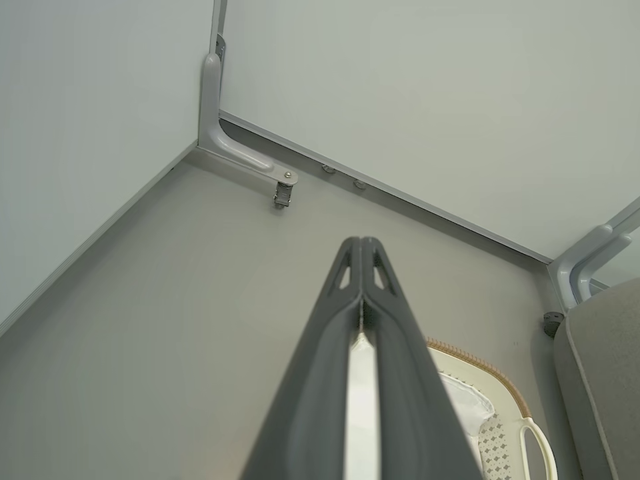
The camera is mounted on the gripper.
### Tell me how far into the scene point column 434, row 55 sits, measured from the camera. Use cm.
About 57 centimetres.

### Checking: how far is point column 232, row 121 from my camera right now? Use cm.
About 77 centimetres.

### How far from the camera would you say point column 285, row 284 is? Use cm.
About 62 centimetres.

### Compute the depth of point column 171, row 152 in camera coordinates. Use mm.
About 584 millimetres.

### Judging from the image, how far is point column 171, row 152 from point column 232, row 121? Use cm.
About 23 centimetres.

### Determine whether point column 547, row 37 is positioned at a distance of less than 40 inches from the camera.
Yes.

